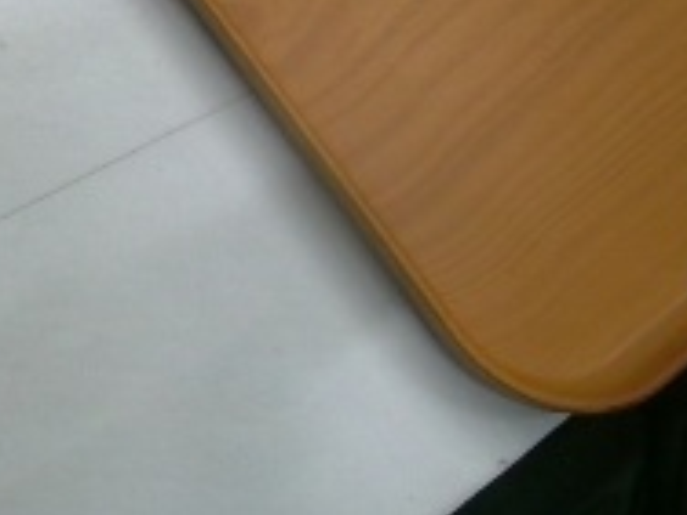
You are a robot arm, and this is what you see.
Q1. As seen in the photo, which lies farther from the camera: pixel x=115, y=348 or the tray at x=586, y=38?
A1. tray at x=586, y=38

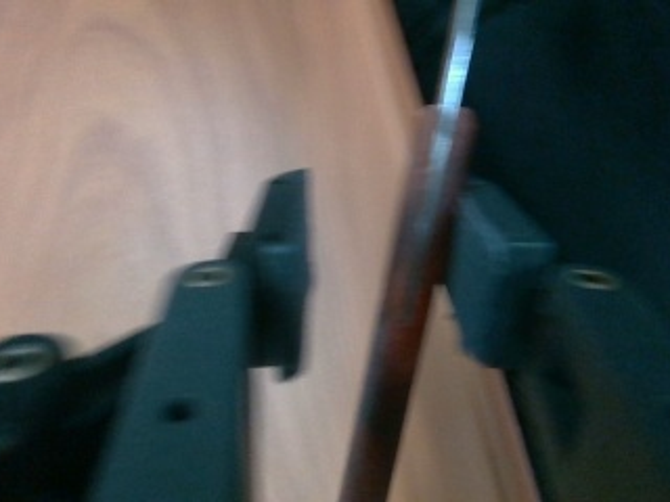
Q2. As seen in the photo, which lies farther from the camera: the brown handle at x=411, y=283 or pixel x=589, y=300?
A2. brown handle at x=411, y=283

